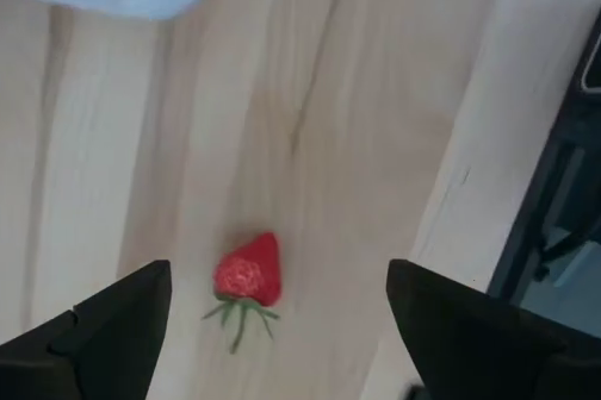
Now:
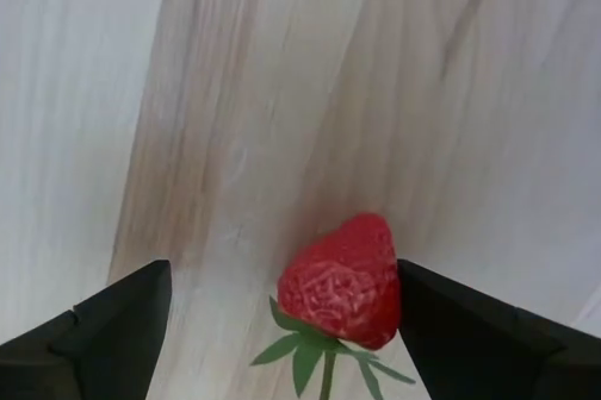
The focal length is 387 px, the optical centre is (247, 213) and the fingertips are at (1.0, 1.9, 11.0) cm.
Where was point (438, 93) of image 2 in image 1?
[291, 162]
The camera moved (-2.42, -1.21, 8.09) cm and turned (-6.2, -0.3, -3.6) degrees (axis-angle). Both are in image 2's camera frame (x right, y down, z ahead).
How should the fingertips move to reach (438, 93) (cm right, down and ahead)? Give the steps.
Match in image 1: (291, 162)
Lens distortion: small
Corrected for the turn = (291, 162) rotated by (6.2, 0.3, 3.6) degrees = (298, 122)
Disparity in x = 298 - 438 = -140 px
Pixels from centre = 298 - 247 = 51 px
Depth = (focal length × move right - pixels from centre × move ahead) / disparity = (387 × (-2.42) - 51 × 8.09) / (-140) = (-936.54 - 412.59) / (-140) = -1349.13 / (-140) = 9.6 cm
Right of the camera = (x - centre x) × depth / focal length = (438 - 247) × 9.6 / 387 = 4.7 cm
Down from the camera = (y - centre y) × depth / focal length = (93 - 213) × 9.6 / 387 = -3.0 cm
From the fingertips = (right, down, depth) - fingertips = (4.7, -3.0, 9.6) - (1.0, 1.9, 11.0) = (3.7, -4.9, -1.4) cm
Between the fingers? no
